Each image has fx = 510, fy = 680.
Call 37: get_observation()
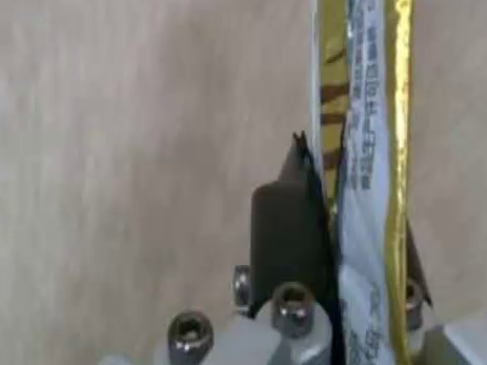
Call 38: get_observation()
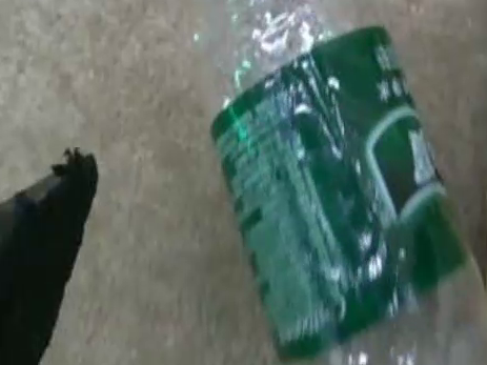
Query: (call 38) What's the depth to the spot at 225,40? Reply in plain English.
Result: Approximately 15.0 cm.
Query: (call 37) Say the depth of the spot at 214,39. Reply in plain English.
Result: Estimated at 29.0 cm.
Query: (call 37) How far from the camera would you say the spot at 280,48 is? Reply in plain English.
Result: Roughly 28.5 cm from the viewpoint.
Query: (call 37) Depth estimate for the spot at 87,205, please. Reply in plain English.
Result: About 27.6 cm from the camera.
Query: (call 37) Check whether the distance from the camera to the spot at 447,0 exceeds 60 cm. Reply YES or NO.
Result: NO
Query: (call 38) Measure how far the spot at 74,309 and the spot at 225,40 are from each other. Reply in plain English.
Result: I'd say 9.2 cm.
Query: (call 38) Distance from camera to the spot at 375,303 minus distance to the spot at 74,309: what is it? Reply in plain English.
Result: Roughly -5.1 cm.
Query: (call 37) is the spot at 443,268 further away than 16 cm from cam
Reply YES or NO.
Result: YES
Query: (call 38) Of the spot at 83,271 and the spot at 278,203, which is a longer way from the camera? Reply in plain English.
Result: The spot at 83,271 is further away.
